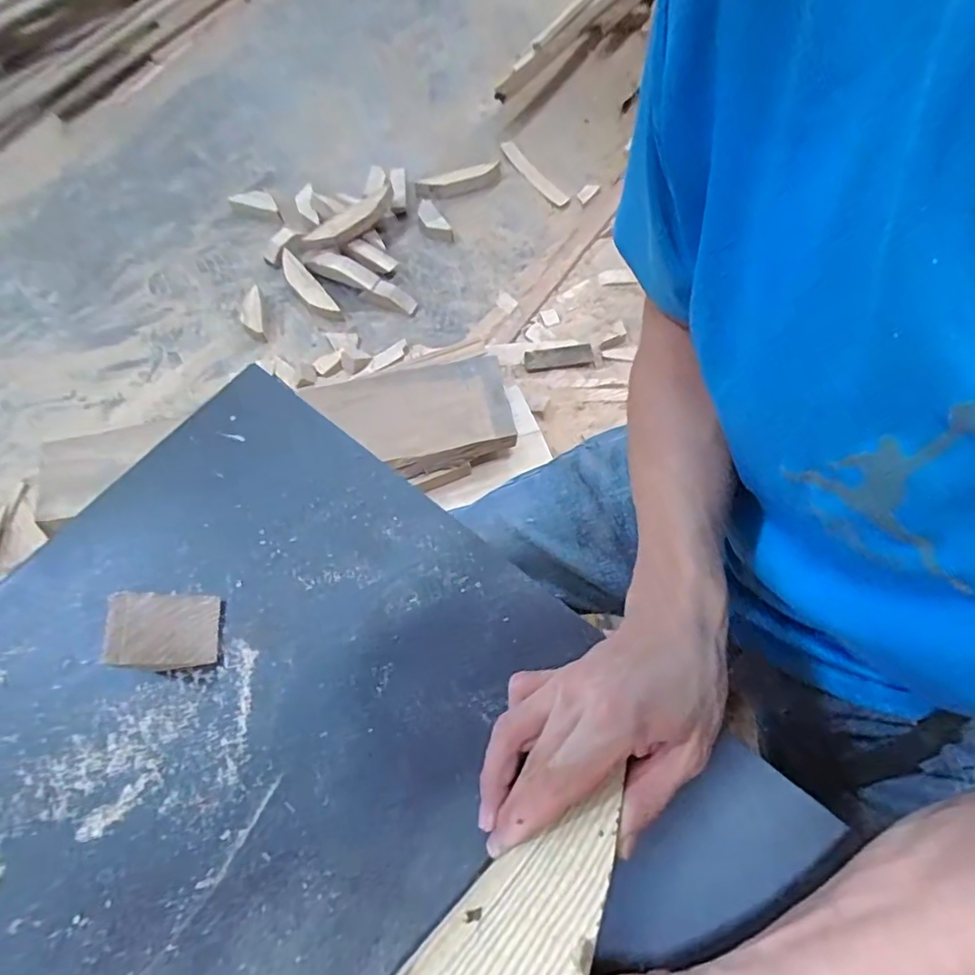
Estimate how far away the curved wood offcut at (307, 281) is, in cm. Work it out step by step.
Opposite edges: (282, 251), (340, 315)
Actual size ≈ 20.8 cm
Apparent size = sqrt((340 - 282)^2 + (315 - 251)^2) = 86 px
Focal length ≈ 570 px
Depth = focal length * actual size / apparent size = 570 * 20.8 / 86 = 137.9 cm
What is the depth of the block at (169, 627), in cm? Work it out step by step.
Opposite edges: (104, 632), (220, 631)
Actual size ≈ 6.9 cm
Apparent size = sqrt((220 - 104)^2 + (632 - 631)^2) = 116 px
Depth = focal length * actual size / apparent size = 570 * 6.9 / 116 = 33.9 cm
